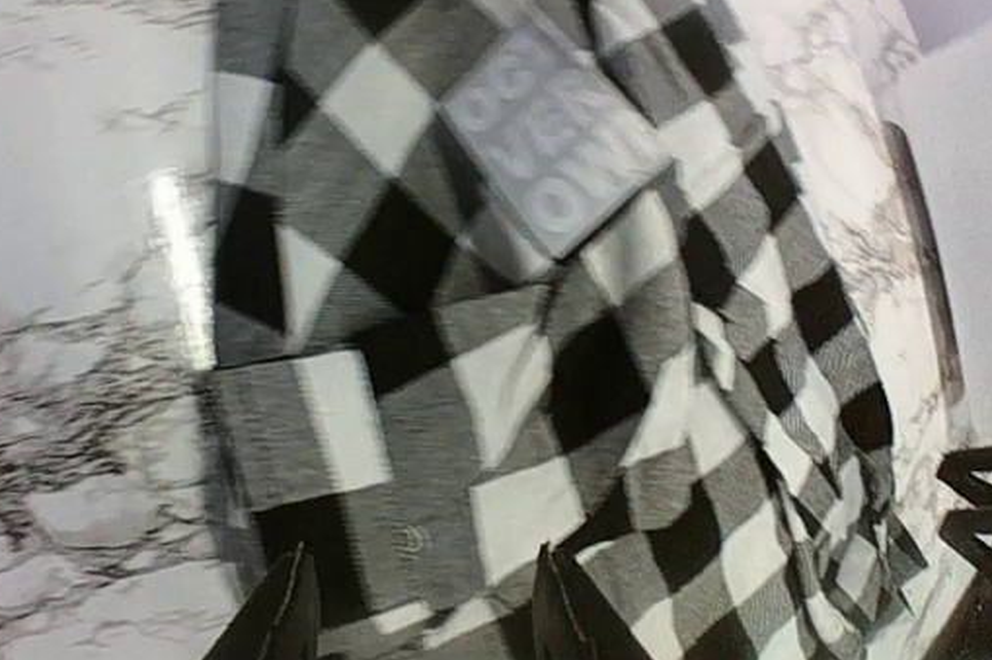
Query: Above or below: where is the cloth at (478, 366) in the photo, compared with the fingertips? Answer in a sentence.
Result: The cloth at (478, 366) appears above the fingertips in the photo.
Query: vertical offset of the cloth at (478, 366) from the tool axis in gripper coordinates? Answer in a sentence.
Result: In the tool frame, the vertical correction needed to align with the cloth at (478, 366) is 30 mm down.
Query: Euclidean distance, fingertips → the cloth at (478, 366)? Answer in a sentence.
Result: The distance from the fingertips to the cloth at (478, 366) is 108 mm.
